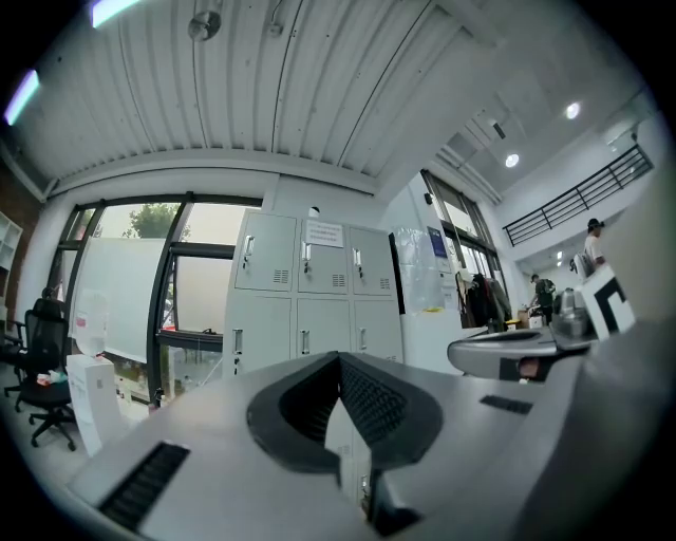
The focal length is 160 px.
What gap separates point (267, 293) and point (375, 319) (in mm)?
573

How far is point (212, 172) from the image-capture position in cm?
124.8

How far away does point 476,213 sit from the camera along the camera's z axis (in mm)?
3983

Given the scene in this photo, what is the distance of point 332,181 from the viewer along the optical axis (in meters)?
1.62

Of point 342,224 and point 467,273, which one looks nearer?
point 342,224

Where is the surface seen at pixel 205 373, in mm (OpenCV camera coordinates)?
(-1242, 958, 1097)

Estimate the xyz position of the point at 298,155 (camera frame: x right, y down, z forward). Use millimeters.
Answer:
(-417, -1268, 1477)

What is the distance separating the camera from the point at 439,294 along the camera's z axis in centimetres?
111.9

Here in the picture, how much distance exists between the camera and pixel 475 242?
3.17m

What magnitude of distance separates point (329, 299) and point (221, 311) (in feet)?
3.94

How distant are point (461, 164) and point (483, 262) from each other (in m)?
2.83

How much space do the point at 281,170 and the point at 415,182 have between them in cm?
220.8

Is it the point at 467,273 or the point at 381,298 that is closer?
the point at 381,298

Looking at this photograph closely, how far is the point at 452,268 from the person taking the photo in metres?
1.96

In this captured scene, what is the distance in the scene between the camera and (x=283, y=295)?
0.72m

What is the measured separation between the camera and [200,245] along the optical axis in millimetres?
1245

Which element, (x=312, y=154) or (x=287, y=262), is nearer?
(x=287, y=262)

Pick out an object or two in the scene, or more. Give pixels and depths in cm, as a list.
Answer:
- lockers [307,286]: 77.0 cm
